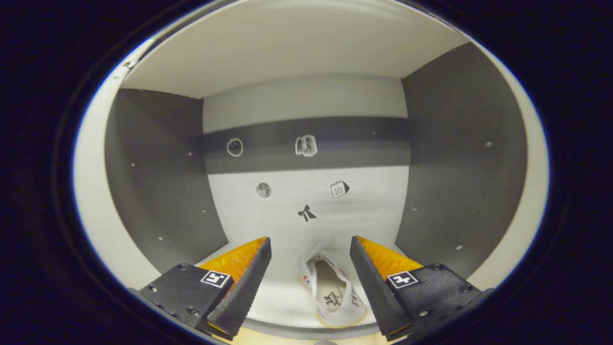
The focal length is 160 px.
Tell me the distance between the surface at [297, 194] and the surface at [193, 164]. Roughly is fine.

270 millimeters.

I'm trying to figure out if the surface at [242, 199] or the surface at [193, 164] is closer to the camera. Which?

The surface at [193, 164].

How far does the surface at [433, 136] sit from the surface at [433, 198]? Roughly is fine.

127 millimeters.

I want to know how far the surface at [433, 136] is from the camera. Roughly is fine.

205 millimeters.

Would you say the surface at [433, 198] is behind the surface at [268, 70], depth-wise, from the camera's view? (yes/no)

No.

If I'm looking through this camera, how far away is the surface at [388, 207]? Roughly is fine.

343 millimeters.

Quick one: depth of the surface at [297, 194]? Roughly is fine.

360 millimeters.

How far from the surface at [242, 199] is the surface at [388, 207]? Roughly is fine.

365 millimeters.

